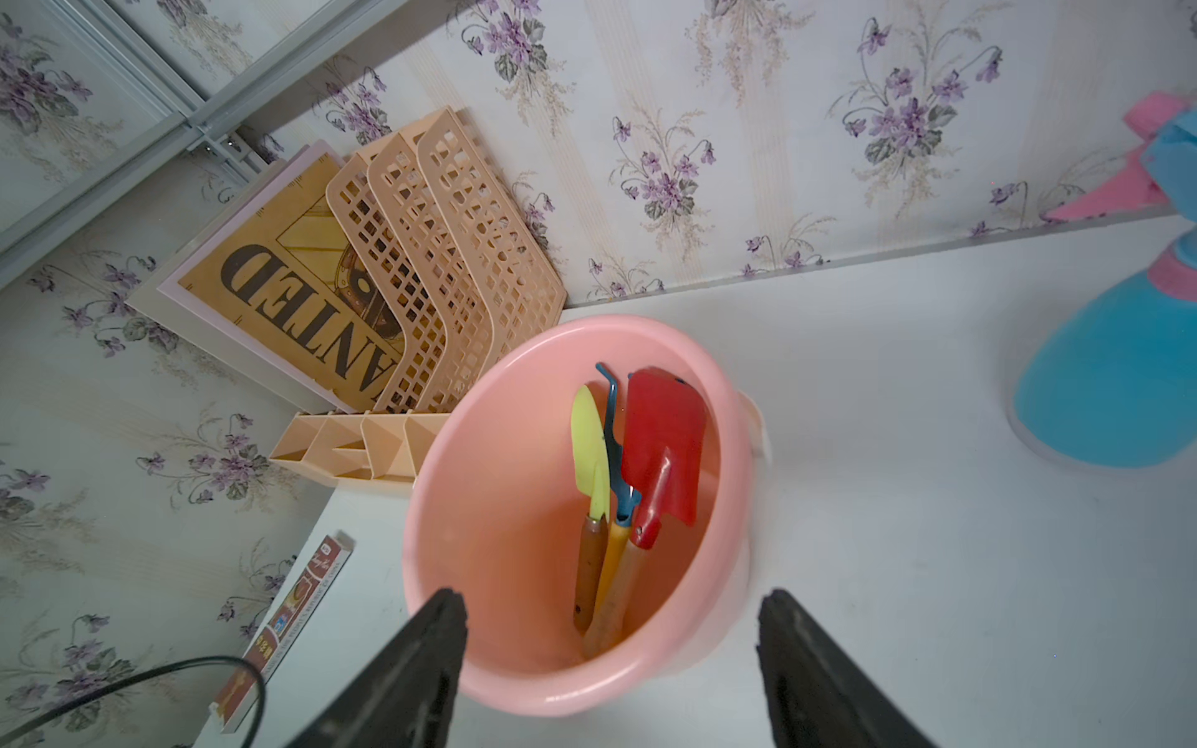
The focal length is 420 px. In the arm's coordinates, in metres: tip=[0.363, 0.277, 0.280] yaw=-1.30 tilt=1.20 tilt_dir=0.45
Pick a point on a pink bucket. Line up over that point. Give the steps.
Pink bucket: at (500, 505)
Where the gripper would land: (770, 705)
Offset right in the picture ≈ -0.158 m
Offset up in the picture ≈ 0.111 m
Picture right, in the arm's axes = (cos(yaw), sin(yaw)) = (cos(-1.30), sin(-1.30)) = (0.267, -0.964)
Picture up, in the arm's axes = (-sin(yaw), cos(yaw)) = (0.964, 0.267)
Move = offset right × picture right + offset up × picture up = -0.158 × (0.267, -0.964) + 0.111 × (0.964, 0.267) = (0.065, 0.182) m
Goal = tip + move = (0.363, 0.277) + (0.065, 0.182) = (0.428, 0.459) m
Length of the move = √(0.065² + 0.182²) = 0.193 m
Lined up already (within 0.02 m)? 0.193 ≥ 0.02, so no
